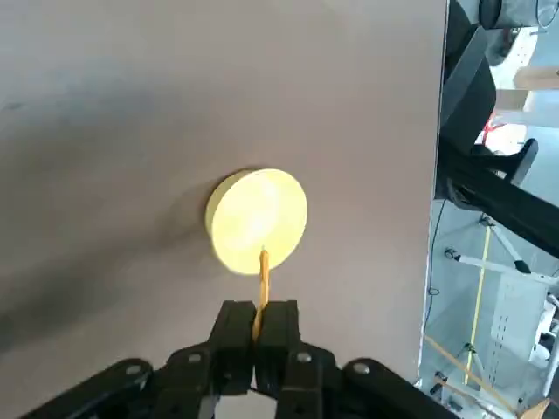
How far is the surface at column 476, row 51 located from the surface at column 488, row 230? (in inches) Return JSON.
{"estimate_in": 92.1}
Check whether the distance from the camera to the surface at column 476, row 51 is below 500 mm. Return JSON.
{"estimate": false}
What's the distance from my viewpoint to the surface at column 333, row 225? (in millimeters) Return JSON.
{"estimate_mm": 498}
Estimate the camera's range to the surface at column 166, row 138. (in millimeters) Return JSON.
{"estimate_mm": 324}
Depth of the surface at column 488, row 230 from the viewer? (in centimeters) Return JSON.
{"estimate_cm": 271.1}
